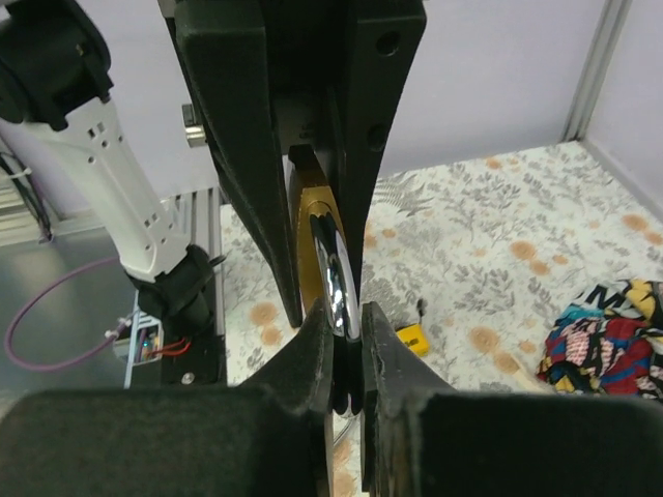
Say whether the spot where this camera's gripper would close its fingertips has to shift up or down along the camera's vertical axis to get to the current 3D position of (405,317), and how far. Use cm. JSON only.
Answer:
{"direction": "down", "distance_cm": 7.5}

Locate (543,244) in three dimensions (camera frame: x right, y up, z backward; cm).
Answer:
(33.0, 0.6, -68.0)

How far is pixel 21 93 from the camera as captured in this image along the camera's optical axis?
341 millimetres

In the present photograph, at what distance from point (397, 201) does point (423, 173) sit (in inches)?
3.72

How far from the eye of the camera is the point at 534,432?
31 mm

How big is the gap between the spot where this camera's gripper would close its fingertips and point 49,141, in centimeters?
35.4

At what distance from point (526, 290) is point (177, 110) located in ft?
1.991

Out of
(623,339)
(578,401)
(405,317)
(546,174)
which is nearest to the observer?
(578,401)

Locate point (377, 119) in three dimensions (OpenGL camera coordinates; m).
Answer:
(0.015, 0.041, -0.143)

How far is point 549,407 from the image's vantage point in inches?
1.28

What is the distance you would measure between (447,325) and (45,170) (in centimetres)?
68.7

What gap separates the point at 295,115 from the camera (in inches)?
6.23

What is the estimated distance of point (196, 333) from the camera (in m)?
0.609

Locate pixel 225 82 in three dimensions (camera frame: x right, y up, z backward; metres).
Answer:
(-0.028, 0.044, -0.120)

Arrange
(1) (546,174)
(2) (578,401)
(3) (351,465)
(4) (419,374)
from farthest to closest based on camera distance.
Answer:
(1) (546,174)
(3) (351,465)
(4) (419,374)
(2) (578,401)

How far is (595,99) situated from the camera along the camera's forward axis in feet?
2.731

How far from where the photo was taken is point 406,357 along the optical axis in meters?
0.093

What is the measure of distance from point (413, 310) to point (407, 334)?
0.068 meters

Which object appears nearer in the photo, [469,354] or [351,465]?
[351,465]

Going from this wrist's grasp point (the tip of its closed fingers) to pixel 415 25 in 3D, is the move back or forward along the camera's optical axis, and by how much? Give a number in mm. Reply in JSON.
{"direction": "back", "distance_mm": 29}

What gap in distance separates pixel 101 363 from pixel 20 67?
0.400 metres

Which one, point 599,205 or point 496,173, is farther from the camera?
point 496,173

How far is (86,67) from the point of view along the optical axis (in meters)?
0.364

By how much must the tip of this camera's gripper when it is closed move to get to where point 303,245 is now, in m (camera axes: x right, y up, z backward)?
(-0.017, 0.021, -0.013)

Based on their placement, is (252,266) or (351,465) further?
(252,266)

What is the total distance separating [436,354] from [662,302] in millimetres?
277

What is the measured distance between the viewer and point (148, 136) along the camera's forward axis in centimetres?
75.7
